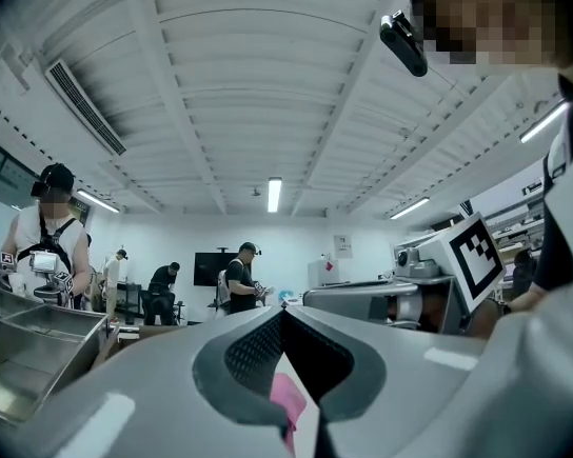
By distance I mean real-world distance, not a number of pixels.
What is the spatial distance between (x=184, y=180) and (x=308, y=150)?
2427mm

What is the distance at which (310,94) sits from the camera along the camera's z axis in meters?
1.614

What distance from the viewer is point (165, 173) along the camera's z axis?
246.2 centimetres

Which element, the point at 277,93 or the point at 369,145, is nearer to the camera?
the point at 277,93

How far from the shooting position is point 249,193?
3383 millimetres

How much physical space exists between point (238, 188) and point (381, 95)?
2969mm

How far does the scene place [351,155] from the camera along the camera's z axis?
2591 mm

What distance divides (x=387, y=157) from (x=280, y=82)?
2.354m

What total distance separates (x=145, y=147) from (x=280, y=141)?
2.216 m

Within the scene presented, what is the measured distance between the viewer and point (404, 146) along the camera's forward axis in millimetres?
2366

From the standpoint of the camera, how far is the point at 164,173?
8.067 feet

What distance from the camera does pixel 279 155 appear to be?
253.1cm

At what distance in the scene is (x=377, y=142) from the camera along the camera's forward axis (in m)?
2.318

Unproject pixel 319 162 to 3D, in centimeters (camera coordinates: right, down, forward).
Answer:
(57.3, -113.9, 258.3)

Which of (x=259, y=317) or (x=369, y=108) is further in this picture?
(x=369, y=108)

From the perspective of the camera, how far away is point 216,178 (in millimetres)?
2815

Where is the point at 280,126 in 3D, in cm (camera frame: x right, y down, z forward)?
(-7.6, -146.2, 203.7)

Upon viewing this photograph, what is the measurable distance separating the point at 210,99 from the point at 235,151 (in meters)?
0.897

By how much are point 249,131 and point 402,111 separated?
230.3 cm

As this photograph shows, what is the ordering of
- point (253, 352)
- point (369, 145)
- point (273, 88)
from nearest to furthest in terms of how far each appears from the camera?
point (253, 352)
point (273, 88)
point (369, 145)

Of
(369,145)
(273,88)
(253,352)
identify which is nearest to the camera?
(253,352)

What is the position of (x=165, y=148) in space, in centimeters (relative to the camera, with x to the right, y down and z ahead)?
(-193.2, -129.1, 200.9)

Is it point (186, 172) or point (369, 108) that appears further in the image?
point (186, 172)
